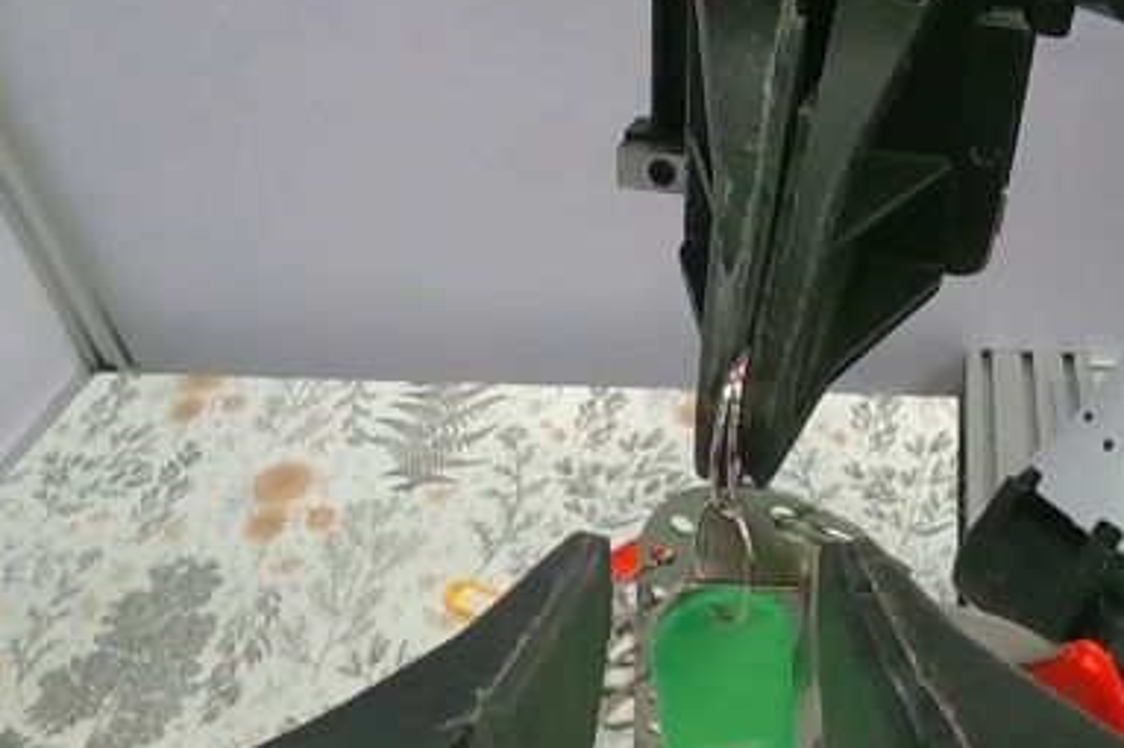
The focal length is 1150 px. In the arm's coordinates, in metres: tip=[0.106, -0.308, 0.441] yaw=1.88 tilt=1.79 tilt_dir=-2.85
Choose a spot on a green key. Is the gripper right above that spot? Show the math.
Green key: at (717, 661)
Where the gripper would land: (719, 693)
Offset right in the image ≈ 0.000 m
Offset up in the image ≈ 0.003 m
Image right, in the arm's axes = (cos(yaw), sin(yaw)) = (cos(1.88), sin(1.88)) = (-0.304, 0.953)
Image up, in the arm's axes = (-sin(yaw), cos(yaw)) = (-0.953, -0.304)
Move = offset right × image right + offset up × image up = 0.000 × (-0.304, 0.953) + 0.003 × (-0.953, -0.304) = (-0.003, -0.001) m
Goal = tip + move = (0.106, -0.308) + (-0.003, -0.001) = (0.103, -0.309) m
Distance to move = √((-0.003)² + (-0.001)²) = 0.003 m
Lined up (within 0.02 m)? 0.003 < 0.02, so yes
